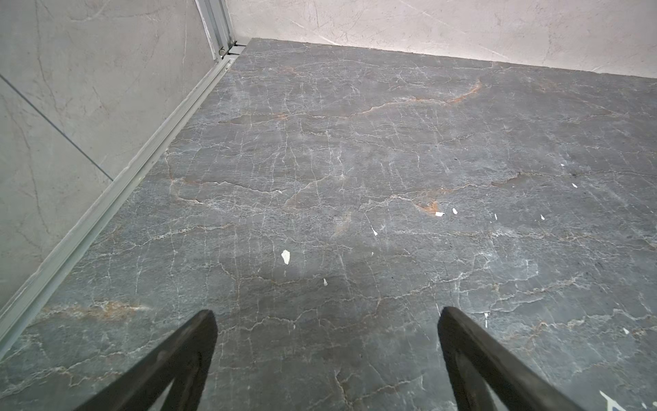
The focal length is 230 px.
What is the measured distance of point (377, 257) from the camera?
6.73 inches

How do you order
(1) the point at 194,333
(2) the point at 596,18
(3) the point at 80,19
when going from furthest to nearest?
1. (2) the point at 596,18
2. (3) the point at 80,19
3. (1) the point at 194,333

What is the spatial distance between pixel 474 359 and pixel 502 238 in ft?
0.465

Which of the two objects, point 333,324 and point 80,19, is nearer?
point 333,324

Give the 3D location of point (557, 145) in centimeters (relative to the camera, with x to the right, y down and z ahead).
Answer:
(24.2, -4.9, 24.2)

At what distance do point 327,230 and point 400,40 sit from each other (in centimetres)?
35.2

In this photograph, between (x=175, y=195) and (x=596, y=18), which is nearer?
(x=175, y=195)

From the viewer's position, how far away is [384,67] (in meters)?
0.326

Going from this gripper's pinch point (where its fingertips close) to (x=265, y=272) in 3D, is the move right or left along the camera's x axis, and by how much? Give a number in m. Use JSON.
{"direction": "left", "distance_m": 0.044}

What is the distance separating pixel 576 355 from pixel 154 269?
0.279 meters

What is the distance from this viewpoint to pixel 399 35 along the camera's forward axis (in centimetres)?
37.8

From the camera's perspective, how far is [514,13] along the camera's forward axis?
34.2 cm

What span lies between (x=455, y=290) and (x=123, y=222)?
259 millimetres

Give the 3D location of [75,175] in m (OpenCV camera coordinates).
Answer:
(-0.254, -0.018, 0.230)

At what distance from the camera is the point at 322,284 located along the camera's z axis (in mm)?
160

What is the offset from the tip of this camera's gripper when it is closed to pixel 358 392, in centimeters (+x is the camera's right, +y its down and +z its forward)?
(1.7, 5.1, 3.4)

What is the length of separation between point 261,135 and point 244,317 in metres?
0.165

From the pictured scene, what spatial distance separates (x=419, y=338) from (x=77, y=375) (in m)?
0.201

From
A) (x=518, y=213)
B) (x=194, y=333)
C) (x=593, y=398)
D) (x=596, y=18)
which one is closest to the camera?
(x=194, y=333)

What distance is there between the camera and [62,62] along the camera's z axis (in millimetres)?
209

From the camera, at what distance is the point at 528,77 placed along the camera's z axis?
1.047 ft

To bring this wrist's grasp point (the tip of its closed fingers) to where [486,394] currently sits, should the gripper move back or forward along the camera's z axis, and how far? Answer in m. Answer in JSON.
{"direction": "back", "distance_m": 0.018}

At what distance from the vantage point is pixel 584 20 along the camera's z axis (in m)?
0.334

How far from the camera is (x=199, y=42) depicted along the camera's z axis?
368 mm

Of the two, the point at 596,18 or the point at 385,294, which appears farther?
the point at 596,18

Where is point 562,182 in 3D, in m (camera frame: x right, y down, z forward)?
(0.218, -0.011, 0.213)

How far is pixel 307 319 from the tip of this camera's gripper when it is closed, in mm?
61
